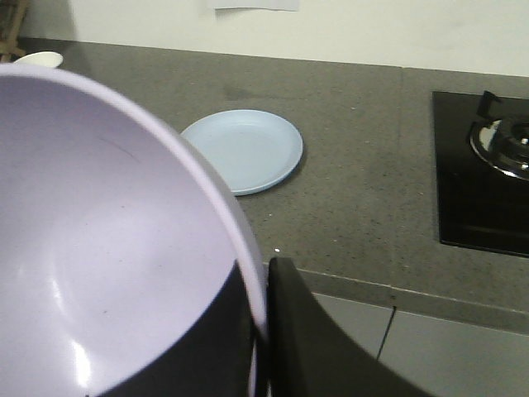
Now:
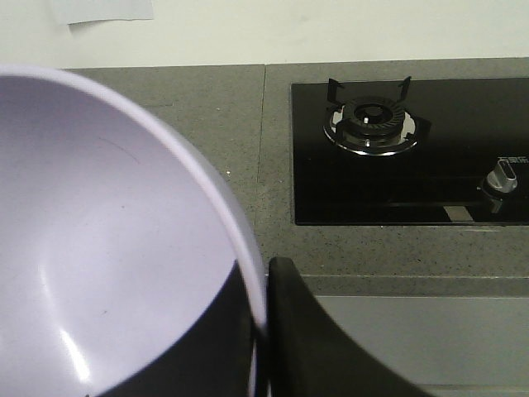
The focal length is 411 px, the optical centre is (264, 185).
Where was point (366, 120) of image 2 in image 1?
[525, 141]
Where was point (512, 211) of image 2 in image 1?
out of view
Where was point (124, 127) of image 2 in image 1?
moved
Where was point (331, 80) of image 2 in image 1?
[486, 93]
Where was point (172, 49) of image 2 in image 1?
[309, 42]
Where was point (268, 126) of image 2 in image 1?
[406, 133]
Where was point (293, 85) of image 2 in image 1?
[434, 93]
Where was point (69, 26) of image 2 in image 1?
[215, 10]
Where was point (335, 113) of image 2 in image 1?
[484, 129]
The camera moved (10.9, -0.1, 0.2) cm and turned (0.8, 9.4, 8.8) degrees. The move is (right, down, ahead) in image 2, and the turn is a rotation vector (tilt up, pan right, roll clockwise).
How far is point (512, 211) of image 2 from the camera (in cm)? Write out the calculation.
Match in image 1: out of view, so can't triangulate
Estimated depth ≈ 59.3 cm
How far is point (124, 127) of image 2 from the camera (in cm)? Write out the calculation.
Match in image 1: it moved, so can't triangulate
Estimated depth ≈ 13.5 cm
